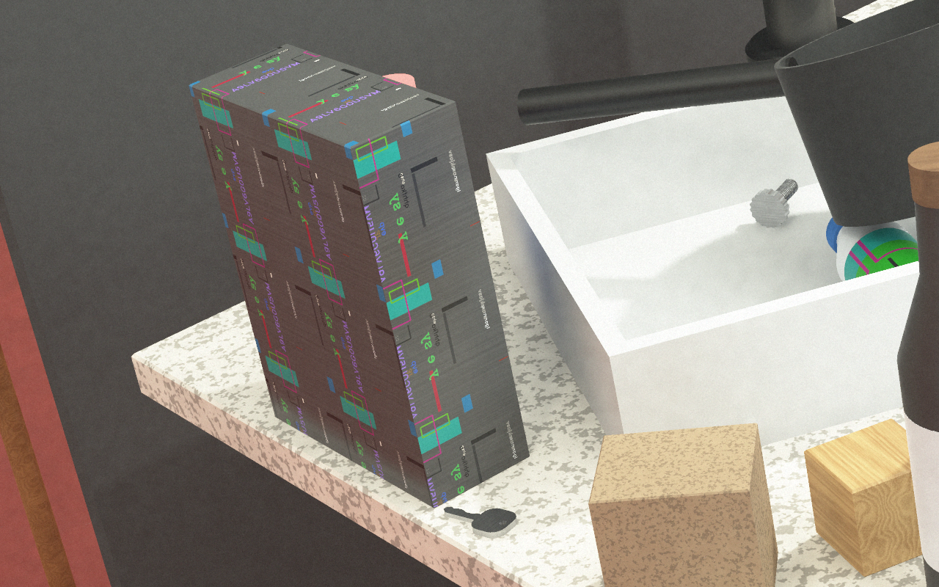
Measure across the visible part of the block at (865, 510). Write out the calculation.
Physical size ≈ 6.9 cm
Endpoints: (853, 432), (875, 572)
Apparent size = √((875 − 853)² + (572 − 432)²) = 142 px
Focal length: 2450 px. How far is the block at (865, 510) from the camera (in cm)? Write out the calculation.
Depth = focal length × physical size ÷ apparent size = 2450 × 6.9 ÷ 142 = 119.0 cm
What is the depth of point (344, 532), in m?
1.81
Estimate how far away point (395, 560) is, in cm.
184.3
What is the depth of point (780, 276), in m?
1.45
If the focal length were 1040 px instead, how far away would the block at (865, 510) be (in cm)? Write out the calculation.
Depth = focal length × physical size ÷ apparent size = 1040 × 6.9 ÷ 142 = 50.5 cm
